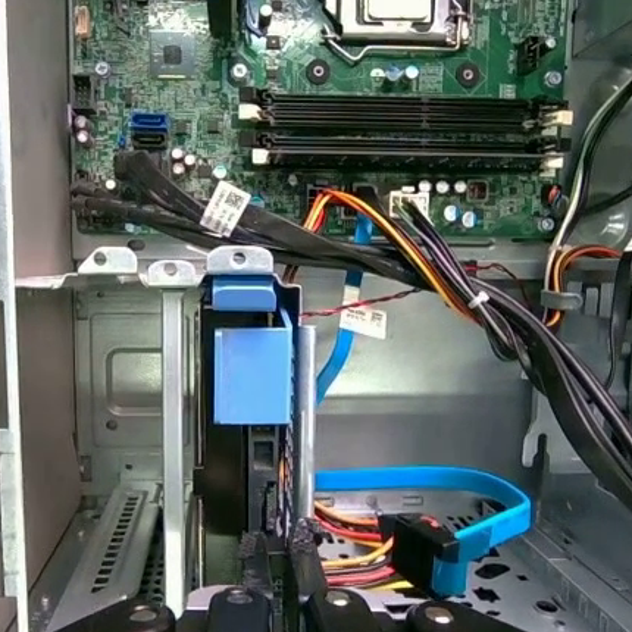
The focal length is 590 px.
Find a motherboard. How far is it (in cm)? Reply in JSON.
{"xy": [384, 84], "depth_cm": 28.4}
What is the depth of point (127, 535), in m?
0.253
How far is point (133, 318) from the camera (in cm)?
30.7
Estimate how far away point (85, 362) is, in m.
0.307
